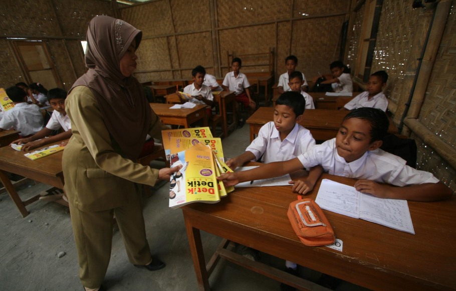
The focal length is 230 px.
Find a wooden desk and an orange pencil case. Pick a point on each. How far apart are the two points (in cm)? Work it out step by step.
Wooden desk: pixel (310, 120), depth ≈ 172.6 cm
Orange pencil case: pixel (310, 223), depth ≈ 65.8 cm
Gap in the image plane ≈ 55.0 cm
Depth gap = 172.6 - 65.8 = 106.8 cm
Straight-line distance = √(gap in the image plane² + depth gap²) = √(55.0² + 106.8²) = 120.1 cm
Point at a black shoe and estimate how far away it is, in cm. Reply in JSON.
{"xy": [153, 265], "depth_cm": 123.9}
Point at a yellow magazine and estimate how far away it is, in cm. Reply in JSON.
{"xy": [194, 177], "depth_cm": 79.6}
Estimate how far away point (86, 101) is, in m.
0.787
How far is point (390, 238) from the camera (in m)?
0.638
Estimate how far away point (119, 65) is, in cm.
86.4
